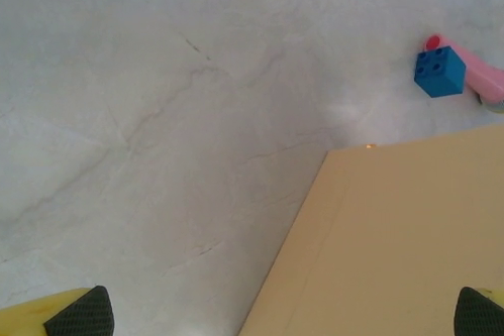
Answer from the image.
1. Seen from the wrist camera, if a straight sideways move brings the gripper against the pink toy microphone seen at x=502, y=90, which side of the pink toy microphone seen at x=502, y=90, right or left, gets touched?
Options: right | left
left
2. When laying out callouts, which side of the pink toy microphone seen at x=502, y=90, right or left, is nearer the gripper?
Options: left | right
left
3. Tapping the blue block seen at x=439, y=73 on its right edge sends it which way, toward the centre or away from the centre of the image?
Options: away from the centre | toward the centre
toward the centre
